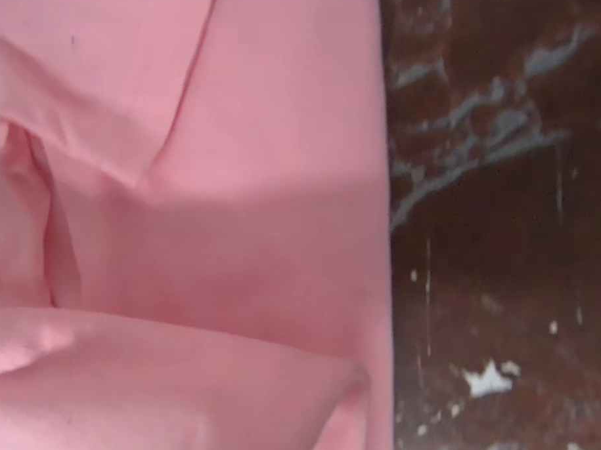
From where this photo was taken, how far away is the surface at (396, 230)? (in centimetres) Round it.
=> Estimated at 16 cm.
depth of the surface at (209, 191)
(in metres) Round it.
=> Maybe 0.16 m.
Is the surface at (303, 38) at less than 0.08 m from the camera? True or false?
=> false
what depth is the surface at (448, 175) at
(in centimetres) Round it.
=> Estimated at 15 cm.
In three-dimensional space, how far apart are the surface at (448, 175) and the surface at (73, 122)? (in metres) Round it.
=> That's roughly 0.13 m.
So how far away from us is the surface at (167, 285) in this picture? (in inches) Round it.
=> Depth: 6 in.
